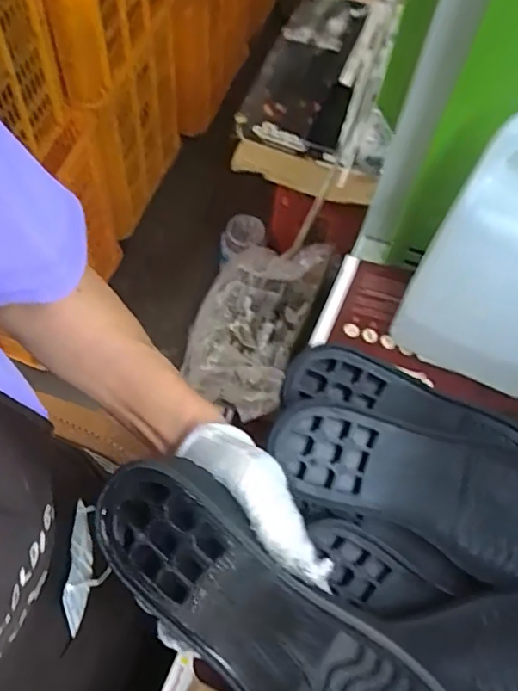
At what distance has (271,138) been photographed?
4.217 ft

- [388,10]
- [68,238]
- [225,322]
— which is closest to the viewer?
[68,238]

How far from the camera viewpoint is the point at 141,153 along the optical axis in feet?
5.67

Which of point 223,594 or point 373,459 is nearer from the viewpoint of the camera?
point 223,594

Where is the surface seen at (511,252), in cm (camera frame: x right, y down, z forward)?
(15.8, -4.9, 40.4)

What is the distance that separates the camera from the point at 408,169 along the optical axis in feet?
1.88

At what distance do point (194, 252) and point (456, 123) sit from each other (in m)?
1.27

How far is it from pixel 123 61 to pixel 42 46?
21.4 centimetres

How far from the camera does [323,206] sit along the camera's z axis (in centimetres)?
122.3

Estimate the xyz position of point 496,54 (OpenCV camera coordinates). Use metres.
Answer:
(0.153, -0.180, 0.457)

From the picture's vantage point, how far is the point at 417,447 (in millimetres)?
370

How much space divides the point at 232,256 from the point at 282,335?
258mm

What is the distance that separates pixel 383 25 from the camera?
1.48 m

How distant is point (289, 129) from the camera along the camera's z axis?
4.240ft

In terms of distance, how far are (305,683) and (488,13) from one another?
1.368ft

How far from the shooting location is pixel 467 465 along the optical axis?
37.5 cm

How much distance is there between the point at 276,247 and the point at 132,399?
3.813 feet

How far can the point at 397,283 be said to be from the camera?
56.9 centimetres

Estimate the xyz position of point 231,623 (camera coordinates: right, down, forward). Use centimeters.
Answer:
(-1.3, 13.1, 23.2)

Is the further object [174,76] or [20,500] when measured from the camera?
[174,76]

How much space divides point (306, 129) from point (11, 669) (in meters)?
1.23

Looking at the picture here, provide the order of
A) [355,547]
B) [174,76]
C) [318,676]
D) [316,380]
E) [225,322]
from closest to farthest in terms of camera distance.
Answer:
1. [318,676]
2. [355,547]
3. [316,380]
4. [225,322]
5. [174,76]

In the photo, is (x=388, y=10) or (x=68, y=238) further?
(x=388, y=10)
